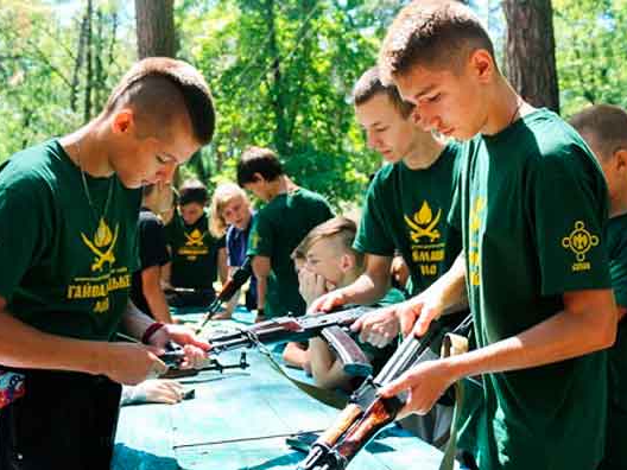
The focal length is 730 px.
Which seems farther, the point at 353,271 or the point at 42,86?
the point at 42,86

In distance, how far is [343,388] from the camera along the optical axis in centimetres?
384

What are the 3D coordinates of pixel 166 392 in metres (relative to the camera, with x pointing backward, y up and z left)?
(-3.86, -0.83, 0.77)

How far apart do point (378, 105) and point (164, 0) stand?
5.66 m

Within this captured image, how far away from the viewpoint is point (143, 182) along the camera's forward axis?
7.60 ft

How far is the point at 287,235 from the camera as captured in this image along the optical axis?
19.0 ft

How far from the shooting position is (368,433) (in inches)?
72.6

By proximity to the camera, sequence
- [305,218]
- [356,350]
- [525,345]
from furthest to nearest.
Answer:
[305,218] → [356,350] → [525,345]

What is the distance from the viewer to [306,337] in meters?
3.15

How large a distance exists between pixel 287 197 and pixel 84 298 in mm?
3862

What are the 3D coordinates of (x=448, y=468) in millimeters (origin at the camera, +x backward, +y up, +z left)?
(-2330, -737, -426)

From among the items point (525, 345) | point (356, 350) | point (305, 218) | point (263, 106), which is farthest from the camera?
point (263, 106)

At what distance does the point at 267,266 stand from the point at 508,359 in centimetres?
408

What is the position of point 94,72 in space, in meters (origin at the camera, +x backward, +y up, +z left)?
(-34.79, 7.72, 10.44)

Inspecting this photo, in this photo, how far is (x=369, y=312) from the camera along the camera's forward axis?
2984 mm

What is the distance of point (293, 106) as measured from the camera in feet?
54.4

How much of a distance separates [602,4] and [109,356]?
31536 millimetres

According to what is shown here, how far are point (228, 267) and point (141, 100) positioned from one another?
5.79 m

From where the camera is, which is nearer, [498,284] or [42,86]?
[498,284]

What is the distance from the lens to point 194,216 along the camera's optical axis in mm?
7375

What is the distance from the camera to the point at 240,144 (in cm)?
1730

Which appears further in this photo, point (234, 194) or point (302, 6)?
point (302, 6)

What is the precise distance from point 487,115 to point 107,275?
3.91 ft
